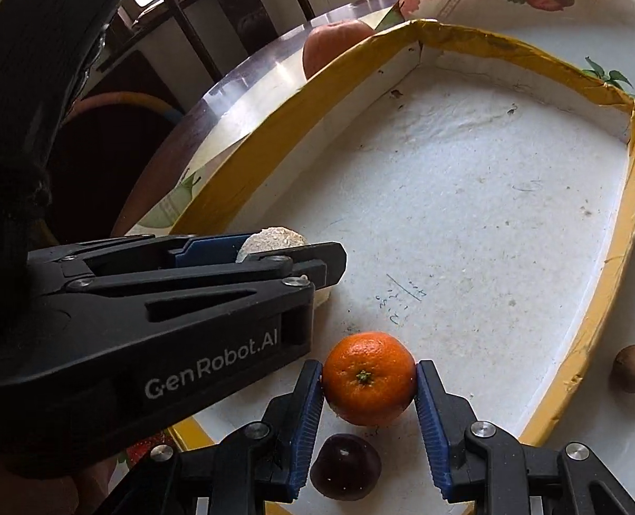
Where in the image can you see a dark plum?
(345, 466)

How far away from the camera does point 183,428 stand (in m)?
0.113

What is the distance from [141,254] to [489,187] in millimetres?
175

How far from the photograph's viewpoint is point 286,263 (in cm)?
9.9

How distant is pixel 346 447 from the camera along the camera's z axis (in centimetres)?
10.6

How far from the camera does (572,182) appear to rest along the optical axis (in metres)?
0.139

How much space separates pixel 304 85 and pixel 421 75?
103 millimetres

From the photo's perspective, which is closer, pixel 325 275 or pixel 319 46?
pixel 325 275

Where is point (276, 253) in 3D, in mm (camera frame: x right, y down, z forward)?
(-15, -1, 115)

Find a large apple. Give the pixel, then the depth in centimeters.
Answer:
[335,47], 20.3 centimeters

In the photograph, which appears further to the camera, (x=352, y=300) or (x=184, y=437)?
(x=352, y=300)

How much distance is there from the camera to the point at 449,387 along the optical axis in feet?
0.394

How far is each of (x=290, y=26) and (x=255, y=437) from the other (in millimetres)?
1177

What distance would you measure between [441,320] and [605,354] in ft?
0.273

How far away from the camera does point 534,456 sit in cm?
5.8

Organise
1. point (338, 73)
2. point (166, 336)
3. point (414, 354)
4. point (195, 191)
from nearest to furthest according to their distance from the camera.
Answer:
point (166, 336)
point (414, 354)
point (338, 73)
point (195, 191)

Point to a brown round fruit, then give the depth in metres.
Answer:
(634,368), 0.077 metres

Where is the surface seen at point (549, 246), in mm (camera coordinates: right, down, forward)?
(113, -8, 130)

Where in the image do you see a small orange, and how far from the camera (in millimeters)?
(369,379), 101 millimeters

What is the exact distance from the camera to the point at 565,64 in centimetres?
13.9

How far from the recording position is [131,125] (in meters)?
0.939
